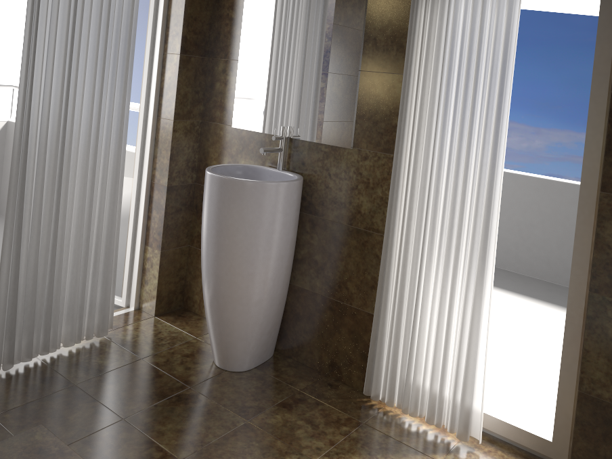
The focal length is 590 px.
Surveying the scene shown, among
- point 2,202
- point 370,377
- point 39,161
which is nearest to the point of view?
point 39,161

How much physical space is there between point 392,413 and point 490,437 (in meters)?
0.39

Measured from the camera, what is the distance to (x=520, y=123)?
636 inches

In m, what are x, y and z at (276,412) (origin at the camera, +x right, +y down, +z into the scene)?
(-0.12, 0.72, 2.62)

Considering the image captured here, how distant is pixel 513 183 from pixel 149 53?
10.3 feet

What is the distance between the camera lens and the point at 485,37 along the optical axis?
2220 millimetres

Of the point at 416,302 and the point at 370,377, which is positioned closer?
the point at 416,302

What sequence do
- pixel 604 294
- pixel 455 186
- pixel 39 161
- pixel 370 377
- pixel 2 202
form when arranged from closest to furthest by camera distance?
pixel 604 294 < pixel 455 186 < pixel 39 161 < pixel 370 377 < pixel 2 202

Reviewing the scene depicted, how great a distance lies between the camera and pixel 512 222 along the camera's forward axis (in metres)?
4.89

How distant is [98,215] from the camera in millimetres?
2858

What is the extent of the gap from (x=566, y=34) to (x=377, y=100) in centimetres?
1541

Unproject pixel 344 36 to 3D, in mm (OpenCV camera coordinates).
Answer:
(179, -884, 2611)

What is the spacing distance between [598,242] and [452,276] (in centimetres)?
57

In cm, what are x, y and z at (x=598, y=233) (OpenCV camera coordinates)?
(103, 1, 212)

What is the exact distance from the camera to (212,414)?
2.56 m

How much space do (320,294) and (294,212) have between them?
17.5 inches

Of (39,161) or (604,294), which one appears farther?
(39,161)

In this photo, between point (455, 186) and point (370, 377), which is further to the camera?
point (370, 377)

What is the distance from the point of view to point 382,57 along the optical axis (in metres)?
2.52

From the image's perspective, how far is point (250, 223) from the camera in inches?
103

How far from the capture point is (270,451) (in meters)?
2.38

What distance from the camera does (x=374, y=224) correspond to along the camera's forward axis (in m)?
2.68

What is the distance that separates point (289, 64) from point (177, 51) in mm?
654
